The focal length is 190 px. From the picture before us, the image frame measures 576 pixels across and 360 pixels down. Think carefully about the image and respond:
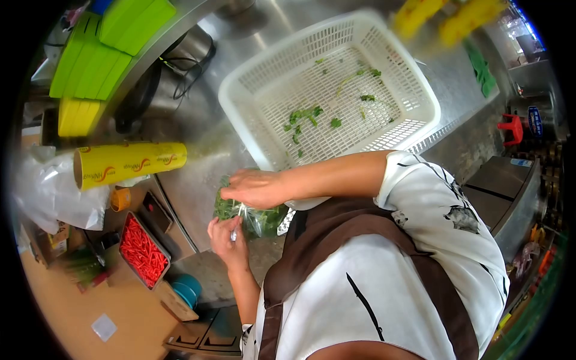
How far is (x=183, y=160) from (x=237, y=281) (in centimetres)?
39.6

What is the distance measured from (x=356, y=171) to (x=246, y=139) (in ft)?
0.74

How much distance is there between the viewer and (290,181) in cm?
30.2

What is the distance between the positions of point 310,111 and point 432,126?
1.048ft

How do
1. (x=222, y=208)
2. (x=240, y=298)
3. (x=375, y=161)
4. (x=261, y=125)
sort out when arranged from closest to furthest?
1. (x=375, y=161)
2. (x=240, y=298)
3. (x=222, y=208)
4. (x=261, y=125)

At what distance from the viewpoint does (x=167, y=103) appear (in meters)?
0.43

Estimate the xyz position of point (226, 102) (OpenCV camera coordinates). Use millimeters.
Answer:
(-143, -172, 361)

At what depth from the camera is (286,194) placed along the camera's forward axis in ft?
1.01

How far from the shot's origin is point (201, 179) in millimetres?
534

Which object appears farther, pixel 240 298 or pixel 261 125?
pixel 261 125

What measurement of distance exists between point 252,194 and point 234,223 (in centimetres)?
8.6

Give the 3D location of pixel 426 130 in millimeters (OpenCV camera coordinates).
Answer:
(313, -117, 336)

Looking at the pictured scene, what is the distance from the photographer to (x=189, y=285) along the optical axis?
1368mm

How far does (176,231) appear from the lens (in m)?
0.55

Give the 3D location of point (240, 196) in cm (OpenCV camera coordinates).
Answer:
(-9.1, 2.7, 32.0)

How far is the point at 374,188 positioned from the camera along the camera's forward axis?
269mm

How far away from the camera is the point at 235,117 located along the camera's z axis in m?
0.36

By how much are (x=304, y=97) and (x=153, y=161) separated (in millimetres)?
432

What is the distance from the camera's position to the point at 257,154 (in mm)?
374

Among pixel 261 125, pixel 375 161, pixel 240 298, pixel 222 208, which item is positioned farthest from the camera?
pixel 261 125

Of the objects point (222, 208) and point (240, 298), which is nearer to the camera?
point (240, 298)

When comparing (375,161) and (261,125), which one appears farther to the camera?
(261,125)

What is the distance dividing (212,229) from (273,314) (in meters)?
0.23
